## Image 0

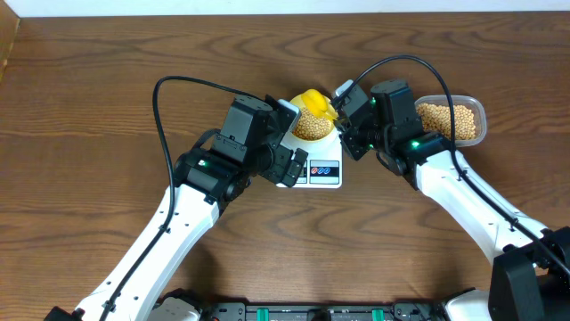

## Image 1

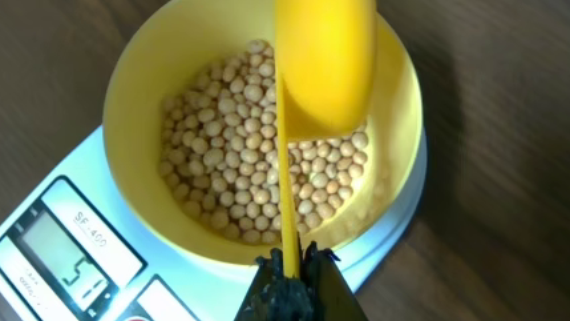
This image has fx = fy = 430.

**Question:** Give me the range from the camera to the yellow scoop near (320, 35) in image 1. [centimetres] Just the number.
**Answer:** 11.5

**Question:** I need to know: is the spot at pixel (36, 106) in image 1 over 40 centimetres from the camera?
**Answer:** No.

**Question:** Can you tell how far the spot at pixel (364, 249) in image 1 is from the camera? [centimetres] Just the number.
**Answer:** 19.0

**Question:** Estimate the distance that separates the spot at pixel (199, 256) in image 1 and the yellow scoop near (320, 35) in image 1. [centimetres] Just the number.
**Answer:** 8.2

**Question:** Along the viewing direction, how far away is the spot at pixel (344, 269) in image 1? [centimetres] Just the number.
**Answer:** 19.3

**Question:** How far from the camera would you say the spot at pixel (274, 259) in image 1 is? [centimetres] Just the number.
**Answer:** 9.0

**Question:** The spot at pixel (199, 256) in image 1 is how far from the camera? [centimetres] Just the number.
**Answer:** 14.6

